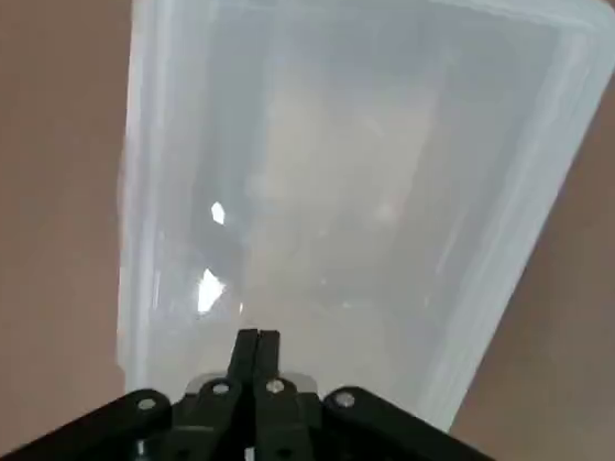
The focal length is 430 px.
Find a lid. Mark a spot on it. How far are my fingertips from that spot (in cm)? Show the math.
Where the fingertips would meet: at (261, 348), depth ≈ 15.6 cm
Lid: at (363, 111), depth ≈ 26.1 cm
Ahead = object depth − fingertip depth = 26.1 − 15.6 = 10.5 cm
Right of the fingertips ≈ 5.7 cm
Down from the fingertips ≈ -10.8 cm
Straight-line distance = √(ahead² + right² + down²) = √(10.5² + 5.7² + (-10.8)²) = 16.1 cm
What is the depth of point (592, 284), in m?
0.304
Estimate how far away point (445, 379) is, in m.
0.332
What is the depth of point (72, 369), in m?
0.350
